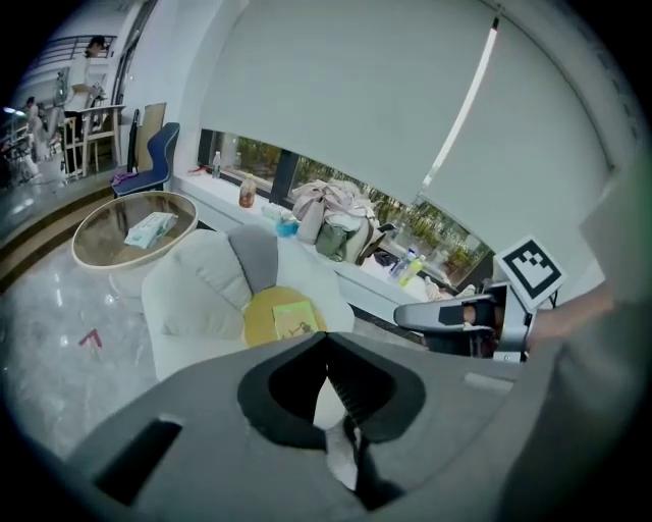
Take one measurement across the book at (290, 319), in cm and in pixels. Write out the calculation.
True span ≈ 16.1 cm
Edge pixels: (275, 323), (314, 315)
Span in the image = sqrt((314 - 275)^2 + (323 - 315)^2) = 40 px
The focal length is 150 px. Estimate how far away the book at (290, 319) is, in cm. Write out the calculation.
Distance from the camera = focal length * true span / span in the image = 150 * 16.1 / 40 = 60.4 cm
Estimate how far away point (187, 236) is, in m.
0.442
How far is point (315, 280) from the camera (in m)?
0.795
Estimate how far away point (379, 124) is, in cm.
62.8
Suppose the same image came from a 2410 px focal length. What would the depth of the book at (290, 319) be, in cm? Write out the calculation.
Distance from the camera = focal length * true span / span in the image = 2410 * 16.1 / 40 = 970.0 cm
